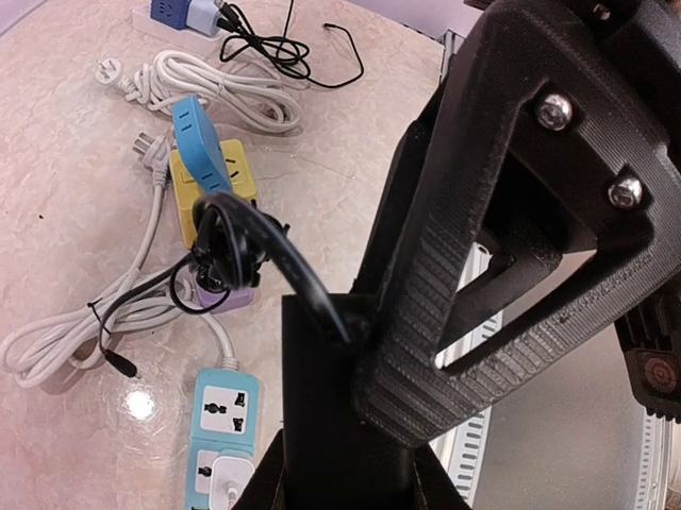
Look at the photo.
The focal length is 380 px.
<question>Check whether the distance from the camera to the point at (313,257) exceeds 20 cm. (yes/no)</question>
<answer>yes</answer>
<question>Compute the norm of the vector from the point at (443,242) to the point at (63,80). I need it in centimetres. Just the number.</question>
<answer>53.0</answer>
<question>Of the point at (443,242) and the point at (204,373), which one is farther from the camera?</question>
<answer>point at (204,373)</answer>
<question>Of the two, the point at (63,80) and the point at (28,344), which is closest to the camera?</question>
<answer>point at (28,344)</answer>
